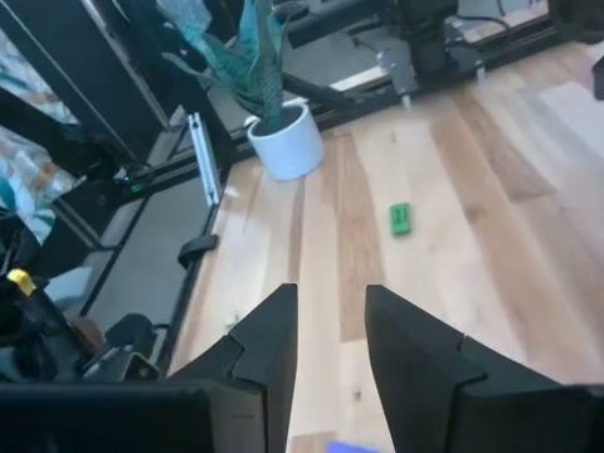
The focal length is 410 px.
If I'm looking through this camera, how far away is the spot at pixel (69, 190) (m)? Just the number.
2.443

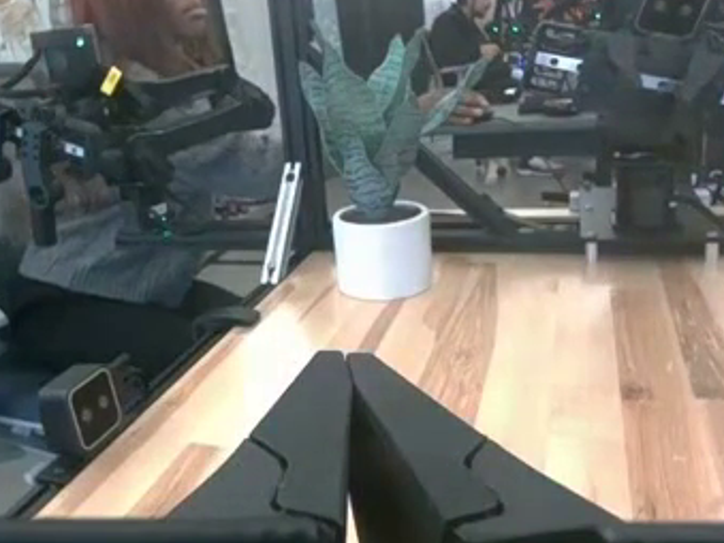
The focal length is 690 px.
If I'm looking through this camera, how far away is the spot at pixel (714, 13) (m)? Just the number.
0.573

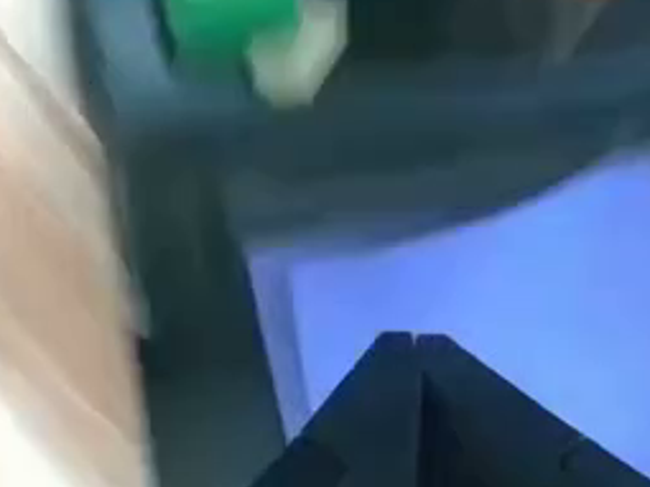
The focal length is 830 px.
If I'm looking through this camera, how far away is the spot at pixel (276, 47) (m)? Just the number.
0.126

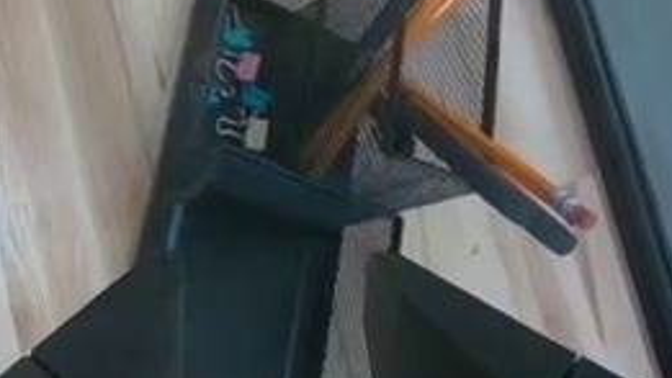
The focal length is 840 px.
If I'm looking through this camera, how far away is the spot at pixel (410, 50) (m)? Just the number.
0.378

